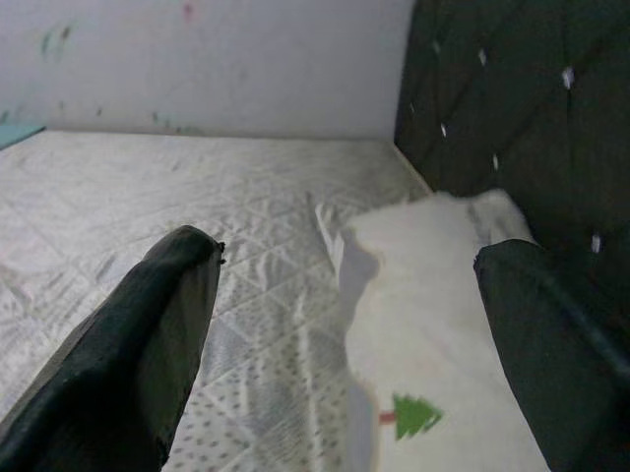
the spot at pixel (439, 192) z-depth - 106 centimetres
real distance the spot at pixel (226, 314) to the spot at pixel (180, 280) - 60 centimetres
distance from camera to the spot at pixel (180, 280) - 7 centimetres
which farther the spot at pixel (29, 272) or the spot at pixel (413, 185) - the spot at pixel (413, 185)
the spot at pixel (466, 249) depth value - 54 centimetres
the spot at pixel (226, 314) z distance from camera - 65 centimetres
